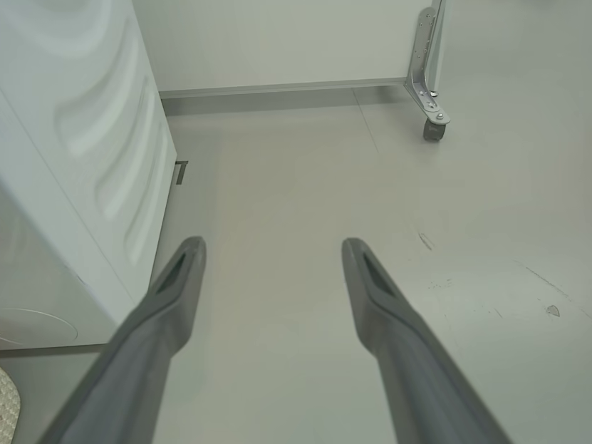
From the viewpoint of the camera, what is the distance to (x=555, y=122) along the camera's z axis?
88.0cm

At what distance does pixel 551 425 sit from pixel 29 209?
579mm

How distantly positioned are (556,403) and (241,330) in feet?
1.298

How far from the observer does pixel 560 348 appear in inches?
18.61

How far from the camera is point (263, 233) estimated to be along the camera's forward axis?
619 mm

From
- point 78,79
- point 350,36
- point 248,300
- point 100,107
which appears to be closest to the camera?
point 78,79

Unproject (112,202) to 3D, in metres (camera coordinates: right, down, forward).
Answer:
(-0.230, -0.026, 0.415)

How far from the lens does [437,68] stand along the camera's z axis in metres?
0.875

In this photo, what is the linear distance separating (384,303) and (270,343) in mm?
414

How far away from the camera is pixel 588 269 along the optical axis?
0.570m

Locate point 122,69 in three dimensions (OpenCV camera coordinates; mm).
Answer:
(-251, -221, 488)

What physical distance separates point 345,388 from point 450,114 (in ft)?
2.442

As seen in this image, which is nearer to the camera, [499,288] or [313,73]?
[499,288]

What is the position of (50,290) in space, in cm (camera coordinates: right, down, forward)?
(-25.3, 7.0, 32.7)

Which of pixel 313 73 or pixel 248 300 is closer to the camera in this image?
pixel 248 300

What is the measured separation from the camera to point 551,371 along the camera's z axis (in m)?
0.450

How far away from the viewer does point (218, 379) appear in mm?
430

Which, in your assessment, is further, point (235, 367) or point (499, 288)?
point (499, 288)

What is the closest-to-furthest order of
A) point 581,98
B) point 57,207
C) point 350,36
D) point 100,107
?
point 57,207 < point 100,107 < point 350,36 < point 581,98

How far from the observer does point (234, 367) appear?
44.2 centimetres

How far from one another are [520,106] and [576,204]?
0.374m

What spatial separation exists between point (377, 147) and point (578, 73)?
0.738 metres

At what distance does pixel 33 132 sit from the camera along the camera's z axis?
271mm
